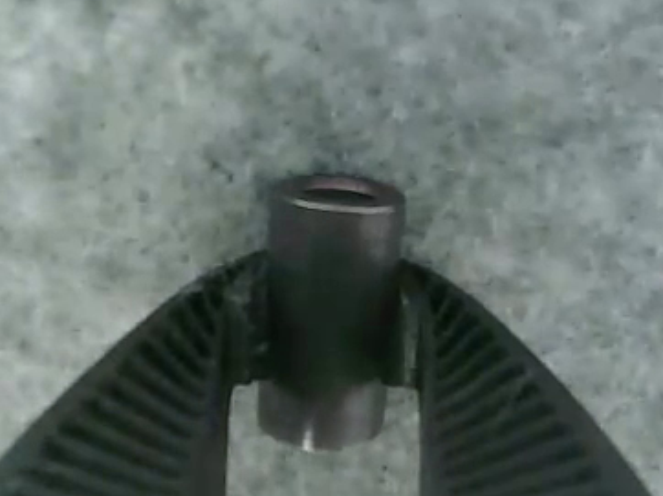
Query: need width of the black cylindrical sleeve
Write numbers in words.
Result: Two centimetres.
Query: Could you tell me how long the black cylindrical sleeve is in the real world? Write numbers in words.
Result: Four centimetres.
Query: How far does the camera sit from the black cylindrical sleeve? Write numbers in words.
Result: Eleven centimetres.
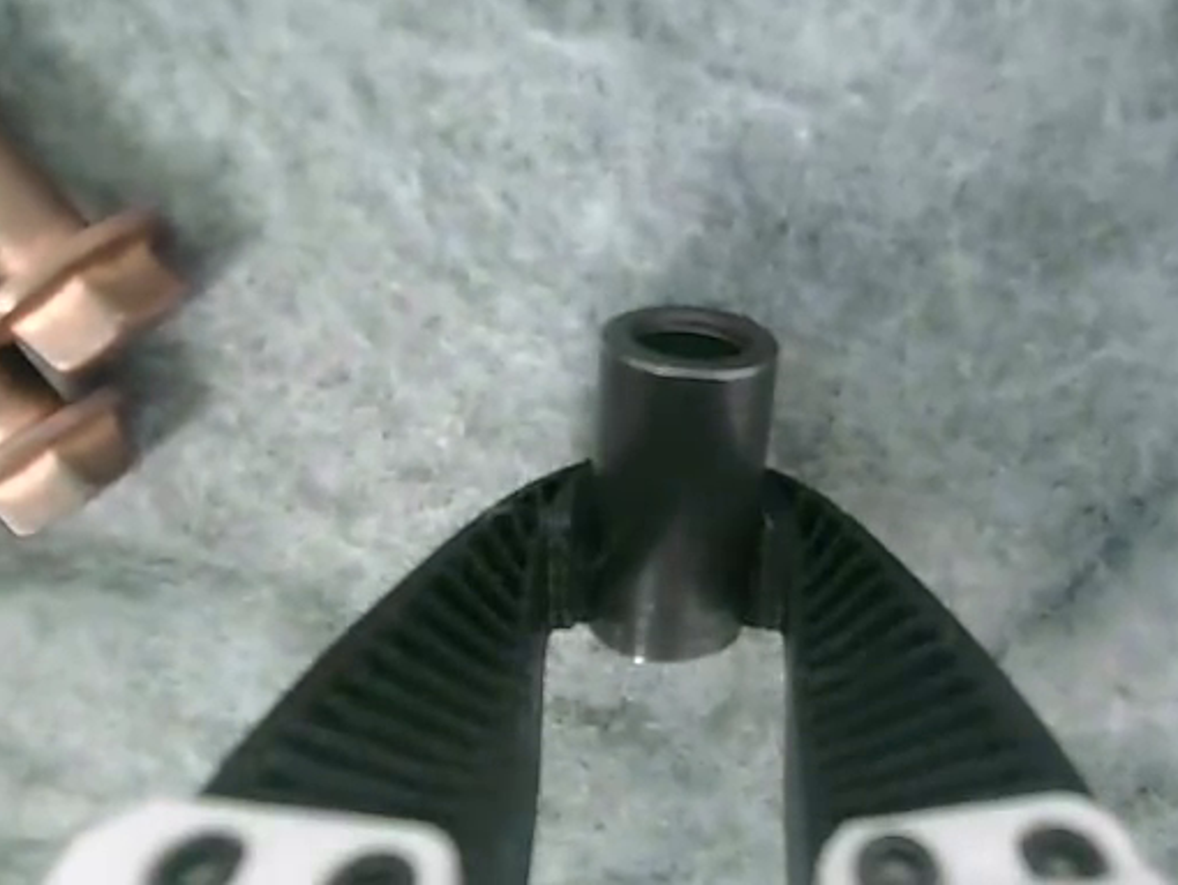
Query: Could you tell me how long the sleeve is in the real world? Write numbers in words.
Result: Four centimetres.
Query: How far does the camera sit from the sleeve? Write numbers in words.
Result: Ten centimetres.
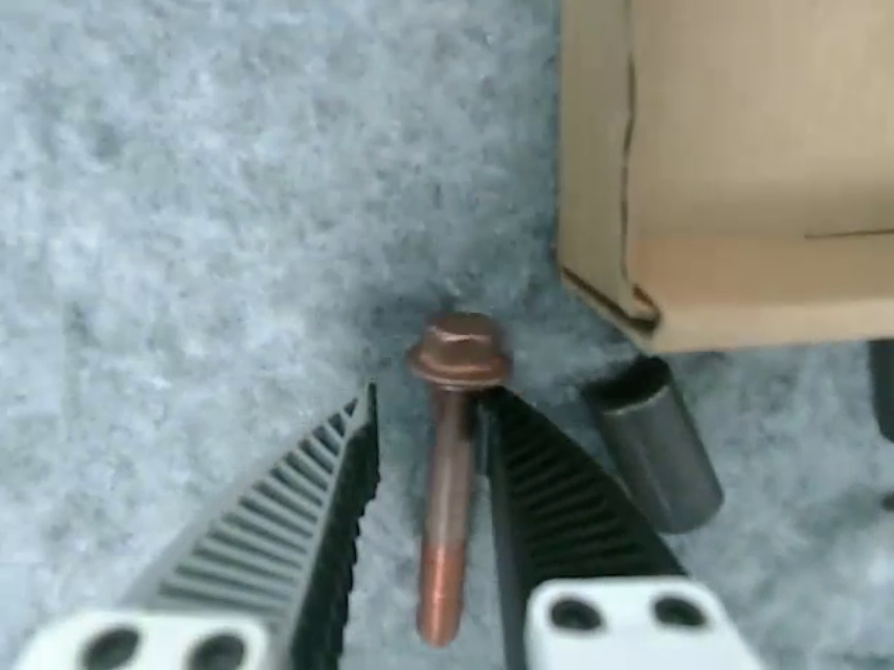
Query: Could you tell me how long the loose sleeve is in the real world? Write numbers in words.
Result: Four centimetres.
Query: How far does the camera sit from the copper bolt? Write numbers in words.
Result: Thirteen centimetres.
